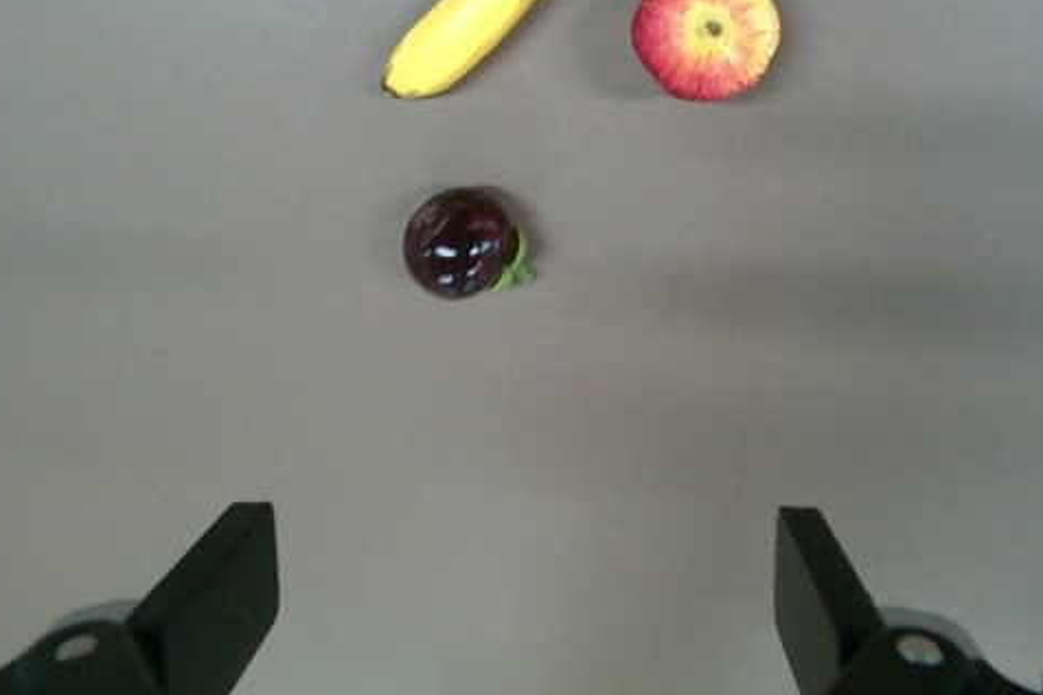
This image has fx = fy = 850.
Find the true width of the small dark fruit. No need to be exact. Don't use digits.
fifty-nine millimetres
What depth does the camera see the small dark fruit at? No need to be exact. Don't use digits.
four hundred forty-six millimetres
